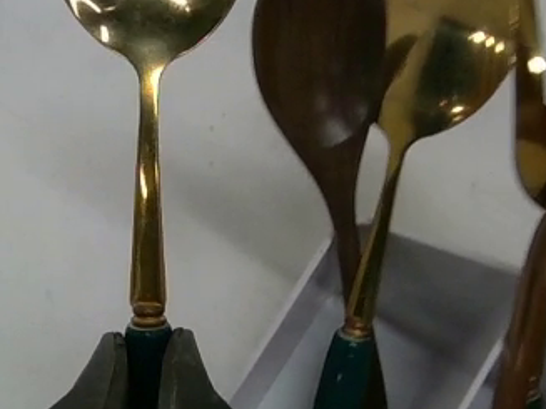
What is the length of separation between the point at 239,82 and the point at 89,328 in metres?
0.120

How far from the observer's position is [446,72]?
0.561 ft

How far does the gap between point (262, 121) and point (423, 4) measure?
11.5cm

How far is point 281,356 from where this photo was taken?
236 millimetres

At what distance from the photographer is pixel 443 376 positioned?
0.231 metres

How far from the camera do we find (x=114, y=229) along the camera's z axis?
26.2cm

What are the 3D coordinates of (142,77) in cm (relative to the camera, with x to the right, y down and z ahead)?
(-2.6, -2.5, 12.9)

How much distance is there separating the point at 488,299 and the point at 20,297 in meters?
0.173

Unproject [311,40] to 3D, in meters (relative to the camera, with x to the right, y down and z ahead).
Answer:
(0.008, -0.036, 0.153)

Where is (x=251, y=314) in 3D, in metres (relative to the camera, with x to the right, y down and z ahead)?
(-0.008, 0.042, 0.248)

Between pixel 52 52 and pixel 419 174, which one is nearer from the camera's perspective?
pixel 419 174

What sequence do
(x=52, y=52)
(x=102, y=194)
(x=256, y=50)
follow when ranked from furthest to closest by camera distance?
(x=52, y=52) > (x=102, y=194) > (x=256, y=50)

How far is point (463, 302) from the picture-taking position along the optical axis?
18.8cm

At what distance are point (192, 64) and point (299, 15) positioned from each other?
0.484ft

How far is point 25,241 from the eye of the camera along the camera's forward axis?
26.1 cm

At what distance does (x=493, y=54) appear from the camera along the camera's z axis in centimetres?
16.8

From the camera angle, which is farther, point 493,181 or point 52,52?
point 52,52

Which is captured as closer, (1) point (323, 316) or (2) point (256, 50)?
(2) point (256, 50)

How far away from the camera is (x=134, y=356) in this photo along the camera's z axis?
0.121 m

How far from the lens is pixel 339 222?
17.7cm

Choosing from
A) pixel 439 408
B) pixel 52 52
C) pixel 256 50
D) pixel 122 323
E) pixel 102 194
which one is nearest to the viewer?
pixel 256 50

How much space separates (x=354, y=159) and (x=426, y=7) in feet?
0.132

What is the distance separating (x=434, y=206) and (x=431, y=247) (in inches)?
3.64
